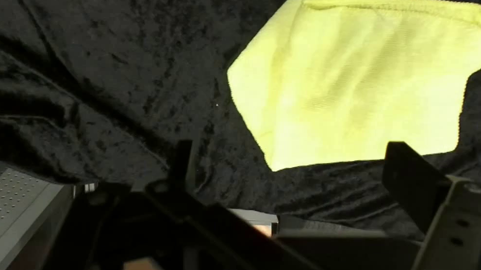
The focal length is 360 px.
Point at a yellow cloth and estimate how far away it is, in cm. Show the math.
Pixel: (362, 78)
Edges: (277, 170), (442, 0)
Size in the image = sqrt((442 - 277)**2 + (170 - 0)**2) = 237 px
True size ~ 19.5 cm
Depth = focal length * true size / size in the image = 360 * 19.5 / 237 = 29.6 cm
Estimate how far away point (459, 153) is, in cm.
32.9
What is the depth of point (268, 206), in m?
0.38
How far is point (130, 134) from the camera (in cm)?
34.3
